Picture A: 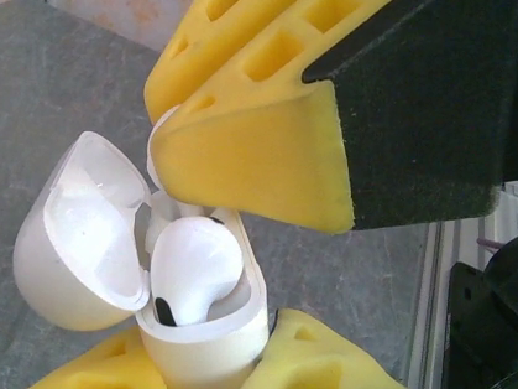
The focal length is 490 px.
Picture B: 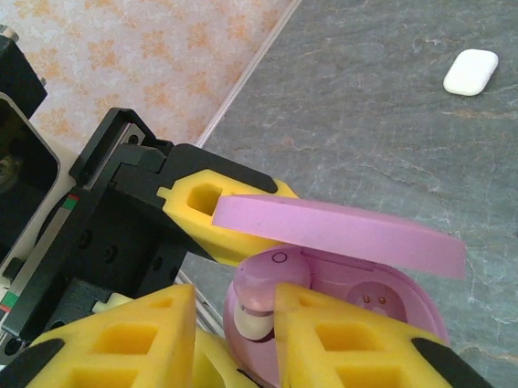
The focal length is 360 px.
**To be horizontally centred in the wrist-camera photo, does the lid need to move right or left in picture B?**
left

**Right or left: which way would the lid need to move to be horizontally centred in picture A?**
right

